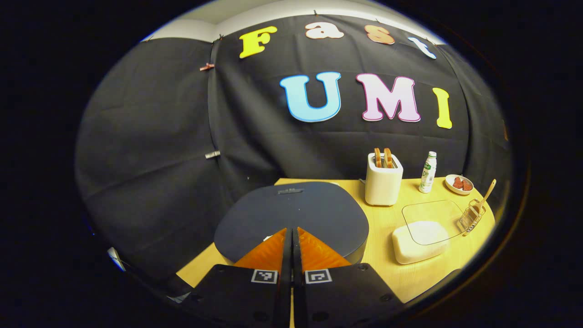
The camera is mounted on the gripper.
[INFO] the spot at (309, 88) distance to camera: 0.671 meters
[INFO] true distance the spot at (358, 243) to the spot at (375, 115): 0.734 meters
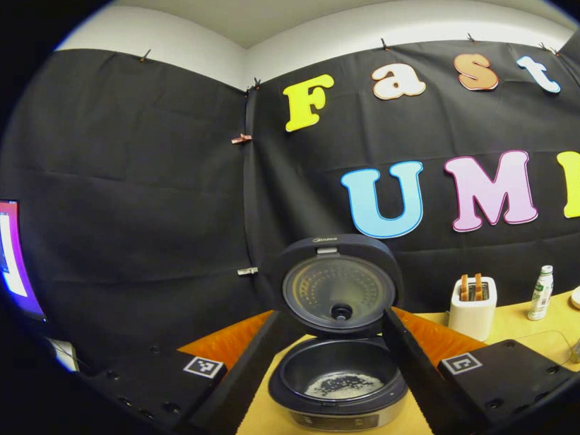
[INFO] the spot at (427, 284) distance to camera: 0.719 meters
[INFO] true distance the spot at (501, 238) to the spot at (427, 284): 0.359 meters
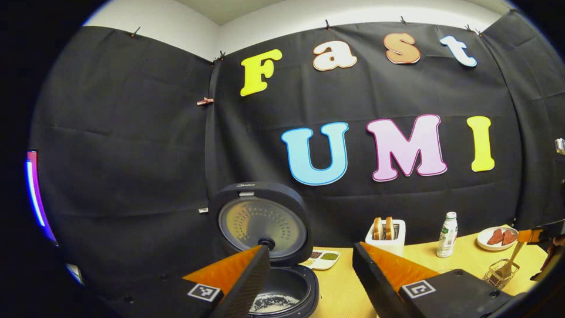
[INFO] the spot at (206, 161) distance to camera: 1.084 meters
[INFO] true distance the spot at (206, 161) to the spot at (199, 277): 1.080 meters
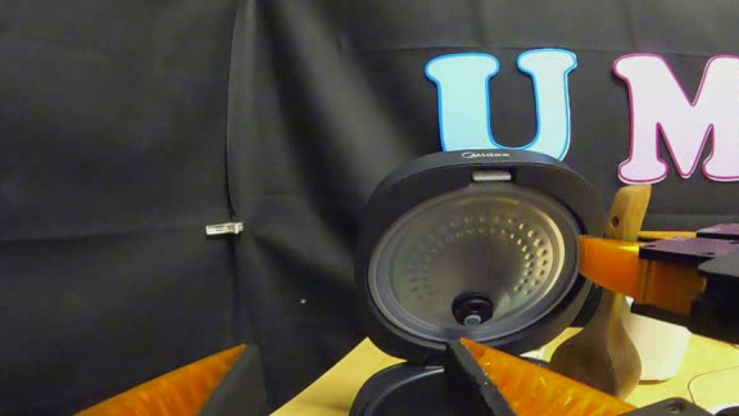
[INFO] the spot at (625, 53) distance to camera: 0.710 meters
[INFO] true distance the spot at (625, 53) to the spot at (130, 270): 1.167 meters
